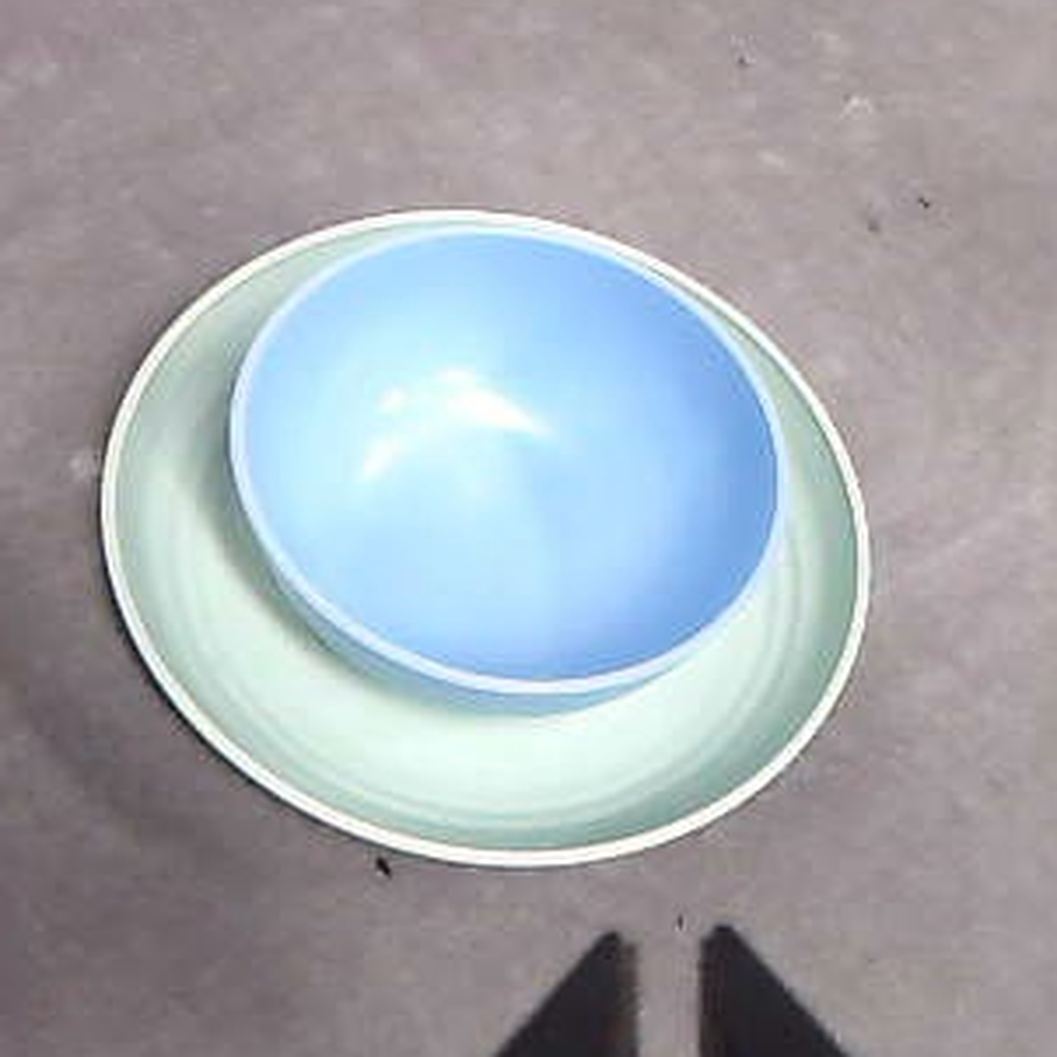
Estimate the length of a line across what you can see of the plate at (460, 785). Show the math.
True span ≈ 20.2 cm
Opposite edges: (103, 537), (866, 537)
Span in the image = 866 − 103 = 763 px
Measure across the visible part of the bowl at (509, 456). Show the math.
True span ≈ 13.8 cm
Opposite edges: (276, 579), (733, 351)
Span in the image = √((733 − 276)² + (579 − 351)²) = 511 px
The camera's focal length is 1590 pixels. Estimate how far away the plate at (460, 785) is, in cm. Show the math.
Depth = focal length × true span ÷ span in the image = 1590 × 20.2 ÷ 763 = 42.1 cm
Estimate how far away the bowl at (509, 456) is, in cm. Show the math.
Depth = focal length × true span ÷ span in the image = 1590 × 13.8 ÷ 511 = 42.9 cm
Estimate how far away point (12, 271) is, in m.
0.447
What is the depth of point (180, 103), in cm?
49.1
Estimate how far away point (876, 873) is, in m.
0.415
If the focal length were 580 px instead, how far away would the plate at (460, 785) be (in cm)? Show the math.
Depth = focal length × true span ÷ span in the image = 580 × 20.2 ÷ 763 = 15.4 cm
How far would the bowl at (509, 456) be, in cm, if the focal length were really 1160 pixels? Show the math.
Depth = focal length × true span ÷ span in the image = 1160 × 13.8 ÷ 511 = 31.3 cm
